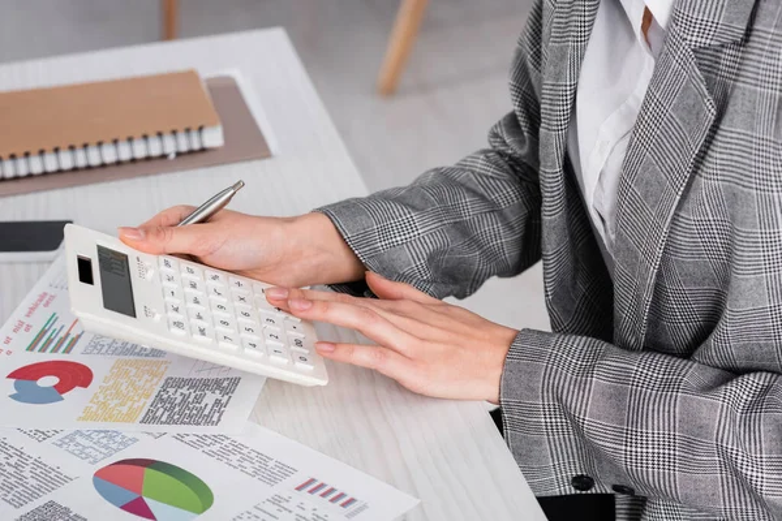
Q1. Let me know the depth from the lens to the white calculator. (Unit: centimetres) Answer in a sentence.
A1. It's roughly 92.2 cm from the lens.

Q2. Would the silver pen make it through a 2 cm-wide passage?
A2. Yes.

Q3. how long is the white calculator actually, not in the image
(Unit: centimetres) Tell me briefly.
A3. About 16.6 cm.

